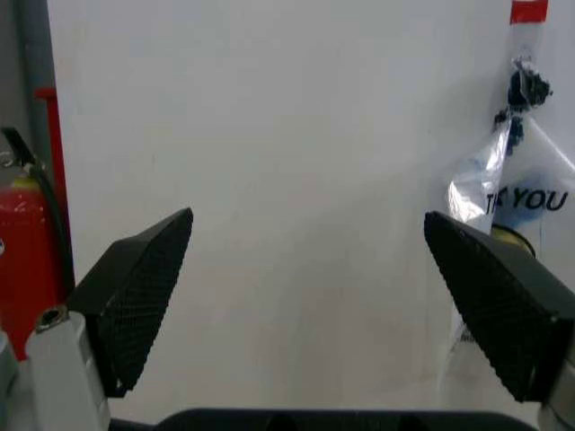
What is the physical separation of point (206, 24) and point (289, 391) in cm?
53.4

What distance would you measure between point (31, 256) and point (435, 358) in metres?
0.798

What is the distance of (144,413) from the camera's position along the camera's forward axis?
63.1 cm

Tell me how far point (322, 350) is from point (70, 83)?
0.597 meters

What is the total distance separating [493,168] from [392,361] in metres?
0.309

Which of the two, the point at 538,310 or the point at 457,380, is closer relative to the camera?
the point at 538,310

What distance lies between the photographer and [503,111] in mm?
457

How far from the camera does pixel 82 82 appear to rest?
52.1 cm

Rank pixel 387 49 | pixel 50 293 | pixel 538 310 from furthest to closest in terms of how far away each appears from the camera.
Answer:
pixel 50 293, pixel 387 49, pixel 538 310

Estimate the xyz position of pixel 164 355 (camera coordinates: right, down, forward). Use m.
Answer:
(-0.246, 0.214, 0.601)

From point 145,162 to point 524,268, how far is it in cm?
56.3

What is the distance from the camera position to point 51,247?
58.6cm

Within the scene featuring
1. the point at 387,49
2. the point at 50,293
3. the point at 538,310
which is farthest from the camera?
the point at 50,293

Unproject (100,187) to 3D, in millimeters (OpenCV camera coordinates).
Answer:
(-350, -43, 552)

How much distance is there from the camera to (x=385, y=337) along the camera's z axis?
0.548m

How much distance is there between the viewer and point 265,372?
0.584 metres

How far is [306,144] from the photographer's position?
19.78 inches

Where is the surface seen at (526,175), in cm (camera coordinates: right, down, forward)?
(39.0, -5.0, 46.4)

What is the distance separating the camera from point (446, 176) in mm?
490

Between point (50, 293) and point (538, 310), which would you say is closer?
point (538, 310)

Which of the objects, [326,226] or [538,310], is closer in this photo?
[538,310]

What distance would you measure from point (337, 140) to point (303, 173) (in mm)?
72

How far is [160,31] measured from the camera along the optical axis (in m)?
0.493
